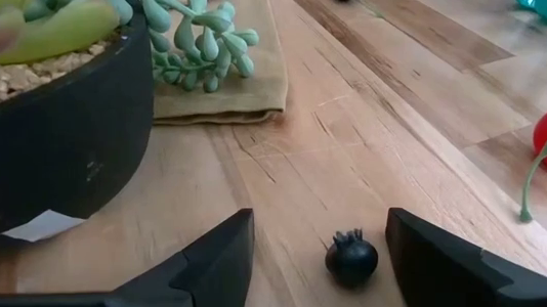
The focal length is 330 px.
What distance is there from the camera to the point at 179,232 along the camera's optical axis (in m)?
0.113

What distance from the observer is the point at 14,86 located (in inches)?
2.82

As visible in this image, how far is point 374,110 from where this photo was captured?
156 mm

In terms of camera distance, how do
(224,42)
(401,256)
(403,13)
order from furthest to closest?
(403,13) > (224,42) > (401,256)

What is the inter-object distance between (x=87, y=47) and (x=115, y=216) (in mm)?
59

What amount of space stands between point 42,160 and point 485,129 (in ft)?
0.529

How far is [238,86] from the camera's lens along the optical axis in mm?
167

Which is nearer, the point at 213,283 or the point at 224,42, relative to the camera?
the point at 213,283

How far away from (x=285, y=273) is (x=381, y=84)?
0.114 meters

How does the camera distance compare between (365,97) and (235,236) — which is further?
(365,97)

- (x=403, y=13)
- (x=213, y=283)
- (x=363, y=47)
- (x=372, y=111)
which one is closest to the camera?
(x=213, y=283)

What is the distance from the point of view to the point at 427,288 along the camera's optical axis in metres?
0.077

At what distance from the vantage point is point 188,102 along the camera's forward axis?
0.158 meters

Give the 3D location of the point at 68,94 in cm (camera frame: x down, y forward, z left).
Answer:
(-1.3, 7.7, 4.5)

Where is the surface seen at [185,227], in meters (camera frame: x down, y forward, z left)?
(0.025, 0.114, 0.029)

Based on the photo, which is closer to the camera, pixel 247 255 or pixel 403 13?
pixel 247 255

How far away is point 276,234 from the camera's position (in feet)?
0.363

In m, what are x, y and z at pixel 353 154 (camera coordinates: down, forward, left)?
(0.000, 0.136, -0.033)

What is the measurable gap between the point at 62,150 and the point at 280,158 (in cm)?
7.6

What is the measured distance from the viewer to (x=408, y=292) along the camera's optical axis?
8.8cm

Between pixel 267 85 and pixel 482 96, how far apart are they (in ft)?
0.352

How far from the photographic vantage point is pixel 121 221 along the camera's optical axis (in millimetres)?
117

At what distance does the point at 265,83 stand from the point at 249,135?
0.106ft
